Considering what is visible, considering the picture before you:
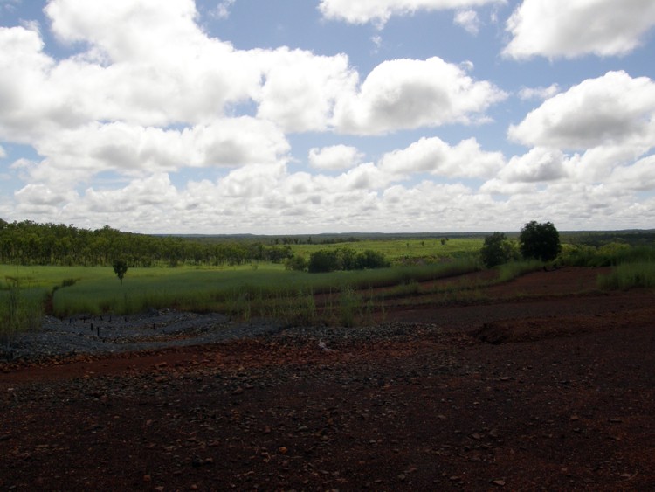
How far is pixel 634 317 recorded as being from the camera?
38.6 ft

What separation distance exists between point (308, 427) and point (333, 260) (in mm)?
42458

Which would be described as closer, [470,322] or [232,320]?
[470,322]

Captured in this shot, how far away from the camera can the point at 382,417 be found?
572 centimetres

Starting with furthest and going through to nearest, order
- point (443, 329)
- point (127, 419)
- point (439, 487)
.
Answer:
point (443, 329), point (127, 419), point (439, 487)

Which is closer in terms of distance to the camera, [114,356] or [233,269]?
[114,356]

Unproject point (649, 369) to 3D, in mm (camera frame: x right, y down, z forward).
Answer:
(4307, 1648, 7332)

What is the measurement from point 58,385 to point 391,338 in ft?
21.3

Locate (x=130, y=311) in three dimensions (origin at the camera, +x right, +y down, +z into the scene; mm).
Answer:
(-8357, 2779, 23250)

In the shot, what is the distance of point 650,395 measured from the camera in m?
6.20

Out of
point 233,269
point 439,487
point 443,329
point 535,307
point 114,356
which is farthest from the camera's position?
point 233,269

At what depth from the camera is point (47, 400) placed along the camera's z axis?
6.66m

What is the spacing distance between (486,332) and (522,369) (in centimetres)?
389

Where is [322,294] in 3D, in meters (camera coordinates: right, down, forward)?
(-0.25, 2.54, 28.41)

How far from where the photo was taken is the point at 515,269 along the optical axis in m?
29.6

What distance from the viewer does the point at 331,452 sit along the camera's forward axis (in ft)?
16.0

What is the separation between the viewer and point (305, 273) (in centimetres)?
4028

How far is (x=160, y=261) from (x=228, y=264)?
9067 mm

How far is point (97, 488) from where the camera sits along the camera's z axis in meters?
4.27

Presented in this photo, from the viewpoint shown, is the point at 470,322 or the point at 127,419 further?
the point at 470,322

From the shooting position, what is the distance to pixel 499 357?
334 inches

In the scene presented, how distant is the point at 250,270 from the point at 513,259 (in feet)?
66.1

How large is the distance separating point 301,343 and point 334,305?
11452 mm
